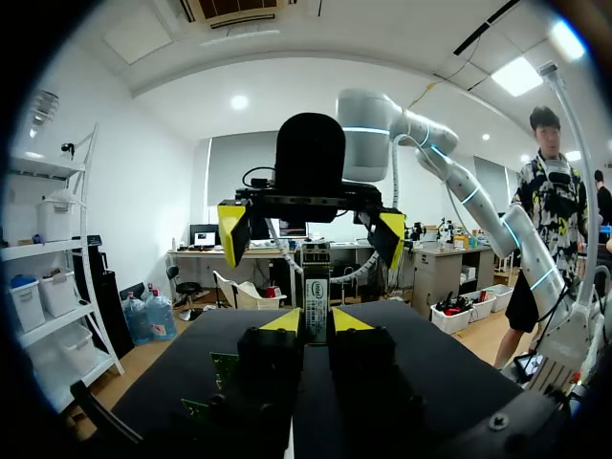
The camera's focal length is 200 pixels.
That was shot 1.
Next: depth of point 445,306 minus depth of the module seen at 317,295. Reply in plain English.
Point 445,306 is farther from the camera than the module seen at 317,295 by 141.2 cm.
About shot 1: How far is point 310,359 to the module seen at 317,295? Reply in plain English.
A string stretched from point 310,359 to the module seen at 317,295 would measure 35.3 cm.
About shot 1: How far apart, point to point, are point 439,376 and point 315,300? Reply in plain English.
Going straight from point 439,376 to point 315,300 covers 35.6 cm.
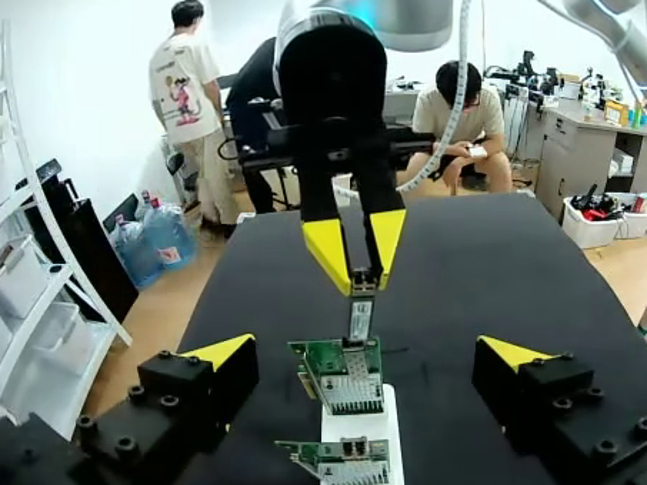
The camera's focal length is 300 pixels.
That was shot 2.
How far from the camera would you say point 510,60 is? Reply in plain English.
Point 510,60 has a depth from the camera of 206.6 cm.
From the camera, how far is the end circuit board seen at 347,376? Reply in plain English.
The range from the camera to the end circuit board seen at 347,376 is 22.7 cm.
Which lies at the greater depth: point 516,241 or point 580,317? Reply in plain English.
Of the two, point 516,241 and point 580,317, the farther is point 516,241.
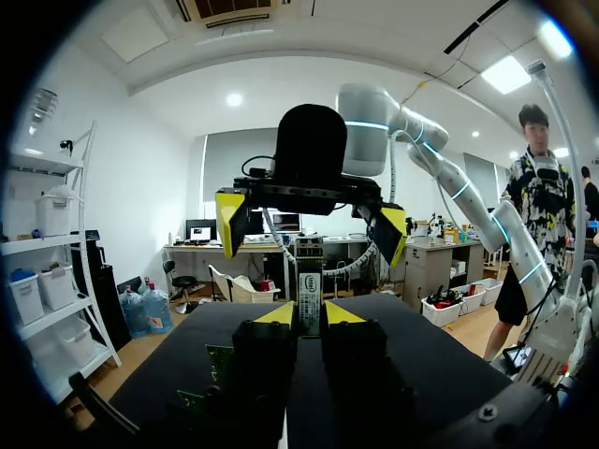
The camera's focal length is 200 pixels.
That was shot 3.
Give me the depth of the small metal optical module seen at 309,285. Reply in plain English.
The small metal optical module seen at 309,285 has a depth from the camera of 9.9 cm.
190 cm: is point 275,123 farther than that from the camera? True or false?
true
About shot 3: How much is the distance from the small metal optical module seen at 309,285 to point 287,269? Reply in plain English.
The small metal optical module seen at 309,285 and point 287,269 sit about 232.8 cm from each other.
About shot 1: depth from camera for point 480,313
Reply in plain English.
The range from the camera to point 480,313 is 141.4 cm.
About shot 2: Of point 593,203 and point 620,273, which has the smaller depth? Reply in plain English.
Of point 593,203 and point 620,273, nearest the camera position is point 620,273.
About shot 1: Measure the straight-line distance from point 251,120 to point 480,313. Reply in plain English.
The vector from point 251,120 to point 480,313 has a length of 374.7 cm.
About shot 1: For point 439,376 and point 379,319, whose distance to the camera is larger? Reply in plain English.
Ranking point 439,376 and point 379,319 by depth, the farther comes out as point 379,319.
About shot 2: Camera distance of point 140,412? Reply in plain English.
Along the camera's viewing axis, point 140,412 is 5.4 cm out.
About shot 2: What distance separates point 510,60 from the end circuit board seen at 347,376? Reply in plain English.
In the real scene, point 510,60 and the end circuit board seen at 347,376 are separated by 313.0 cm, point to point.
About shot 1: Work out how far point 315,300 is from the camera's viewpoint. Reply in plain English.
Along the camera's viewing axis, point 315,300 is 10.0 cm out.
